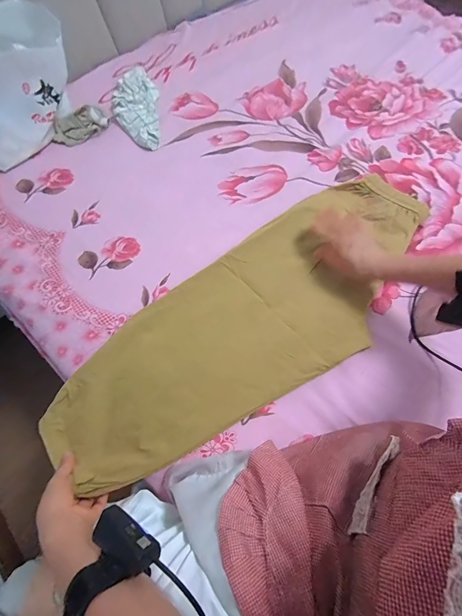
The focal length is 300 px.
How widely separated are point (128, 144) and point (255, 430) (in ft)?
2.506

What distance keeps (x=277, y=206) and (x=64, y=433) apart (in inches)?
25.05

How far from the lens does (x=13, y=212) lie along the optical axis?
2.244 ft

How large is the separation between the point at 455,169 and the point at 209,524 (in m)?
0.944

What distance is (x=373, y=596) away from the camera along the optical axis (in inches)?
11.18

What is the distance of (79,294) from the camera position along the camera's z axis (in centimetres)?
60.2

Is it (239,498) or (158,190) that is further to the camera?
(158,190)

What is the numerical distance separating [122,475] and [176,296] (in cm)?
31.2

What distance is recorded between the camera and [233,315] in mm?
578

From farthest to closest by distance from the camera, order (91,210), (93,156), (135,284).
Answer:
(93,156), (91,210), (135,284)

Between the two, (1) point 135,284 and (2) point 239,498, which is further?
(1) point 135,284

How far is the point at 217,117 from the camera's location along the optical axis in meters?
0.863

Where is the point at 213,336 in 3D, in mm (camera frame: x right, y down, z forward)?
(-32, 52, 559)

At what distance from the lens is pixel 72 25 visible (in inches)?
33.76

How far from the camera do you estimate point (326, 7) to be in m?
1.185

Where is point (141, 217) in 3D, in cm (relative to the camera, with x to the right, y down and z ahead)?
(-20.7, -20.9, 70.1)

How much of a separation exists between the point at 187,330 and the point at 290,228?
31.9 centimetres

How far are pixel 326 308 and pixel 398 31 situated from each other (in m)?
1.220

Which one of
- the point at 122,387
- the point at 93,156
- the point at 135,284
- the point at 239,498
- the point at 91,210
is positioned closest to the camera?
the point at 239,498

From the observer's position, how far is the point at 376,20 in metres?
1.127

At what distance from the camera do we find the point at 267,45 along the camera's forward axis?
3.507 ft

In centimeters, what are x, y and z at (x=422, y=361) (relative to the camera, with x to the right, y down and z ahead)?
(34.5, 9.6, 54.3)

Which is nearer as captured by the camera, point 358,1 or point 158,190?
point 158,190
